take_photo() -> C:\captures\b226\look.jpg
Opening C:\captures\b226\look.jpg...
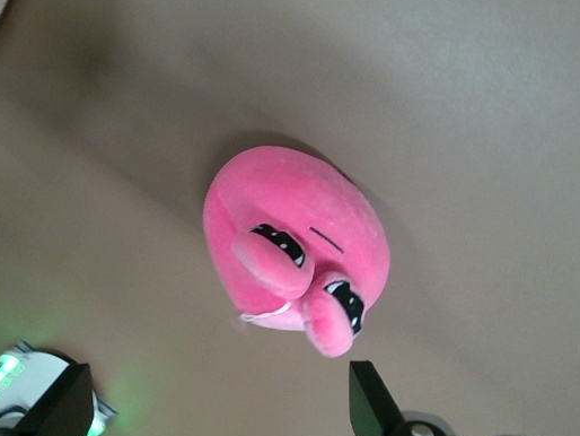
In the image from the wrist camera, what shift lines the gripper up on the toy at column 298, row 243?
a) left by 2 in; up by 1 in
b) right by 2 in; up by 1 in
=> b) right by 2 in; up by 1 in
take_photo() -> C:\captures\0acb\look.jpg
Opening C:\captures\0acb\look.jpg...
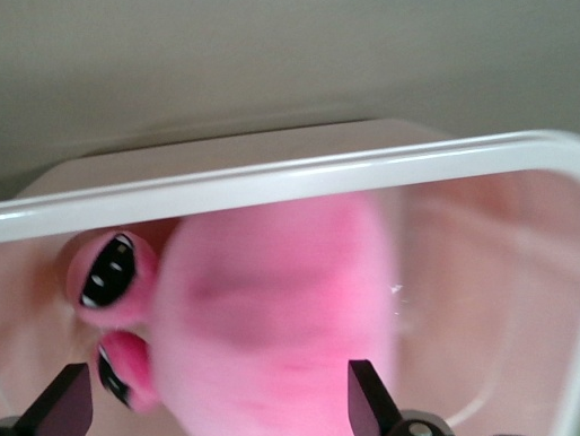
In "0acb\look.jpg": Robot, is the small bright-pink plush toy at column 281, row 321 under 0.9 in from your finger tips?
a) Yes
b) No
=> b) No
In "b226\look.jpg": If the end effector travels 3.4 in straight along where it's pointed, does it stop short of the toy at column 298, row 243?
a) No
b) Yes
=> b) Yes
